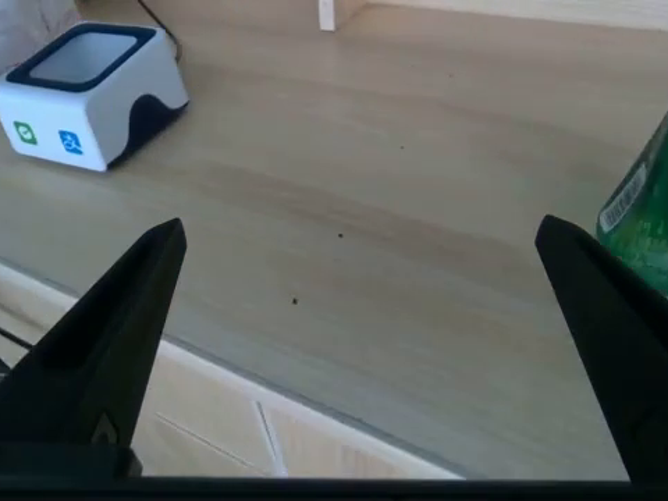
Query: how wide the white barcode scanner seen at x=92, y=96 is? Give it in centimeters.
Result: About 14.5cm.
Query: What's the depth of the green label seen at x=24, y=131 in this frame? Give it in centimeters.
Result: About 34.1cm.
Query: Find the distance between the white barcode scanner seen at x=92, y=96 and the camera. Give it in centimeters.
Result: About 31.1cm.
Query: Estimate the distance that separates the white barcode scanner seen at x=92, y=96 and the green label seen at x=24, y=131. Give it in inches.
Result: About 3.0in.
